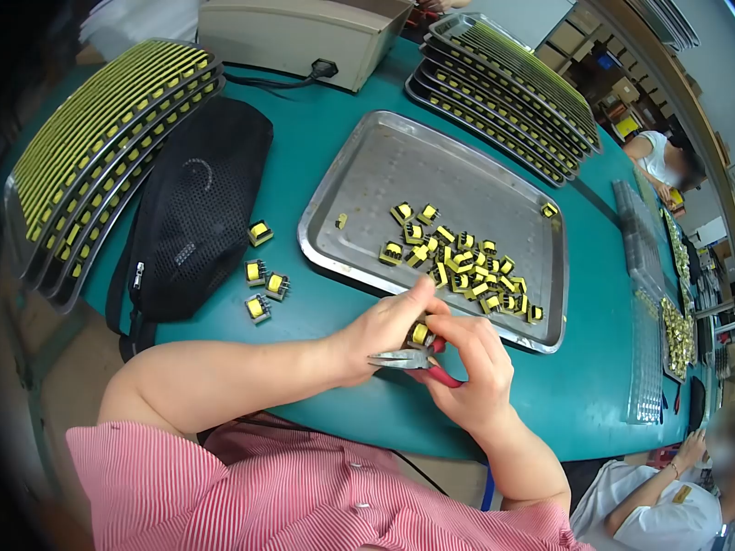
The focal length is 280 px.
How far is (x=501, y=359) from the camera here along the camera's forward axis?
0.201 metres

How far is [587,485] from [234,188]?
1.042 metres

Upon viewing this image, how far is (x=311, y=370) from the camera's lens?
19.3cm

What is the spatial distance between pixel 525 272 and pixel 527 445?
9.98 inches

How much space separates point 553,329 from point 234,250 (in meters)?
0.427

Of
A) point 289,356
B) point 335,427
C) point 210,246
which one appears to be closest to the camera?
point 289,356

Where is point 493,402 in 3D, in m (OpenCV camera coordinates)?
(0.097, 0.102, 0.190)

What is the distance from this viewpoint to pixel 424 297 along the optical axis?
21.1 centimetres

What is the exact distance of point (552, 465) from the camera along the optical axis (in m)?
0.209

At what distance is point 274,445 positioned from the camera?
317 mm

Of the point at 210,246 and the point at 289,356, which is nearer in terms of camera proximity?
the point at 289,356

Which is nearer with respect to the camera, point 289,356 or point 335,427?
point 289,356

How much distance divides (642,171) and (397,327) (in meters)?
1.748

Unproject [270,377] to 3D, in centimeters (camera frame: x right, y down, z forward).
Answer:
(-7.3, 7.4, 18.9)

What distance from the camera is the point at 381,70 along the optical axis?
446 mm

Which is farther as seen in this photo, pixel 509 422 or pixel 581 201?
pixel 581 201

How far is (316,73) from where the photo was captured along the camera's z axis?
33.5cm

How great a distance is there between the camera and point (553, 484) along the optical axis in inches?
7.92

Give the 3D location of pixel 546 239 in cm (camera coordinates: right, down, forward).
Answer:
(30.0, -6.3, 40.3)

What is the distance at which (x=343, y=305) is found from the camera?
295 millimetres

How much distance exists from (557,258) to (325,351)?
0.398 meters

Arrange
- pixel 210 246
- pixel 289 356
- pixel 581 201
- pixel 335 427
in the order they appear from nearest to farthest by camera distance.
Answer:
pixel 289 356 < pixel 210 246 < pixel 335 427 < pixel 581 201

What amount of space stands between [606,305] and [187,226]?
0.704 meters
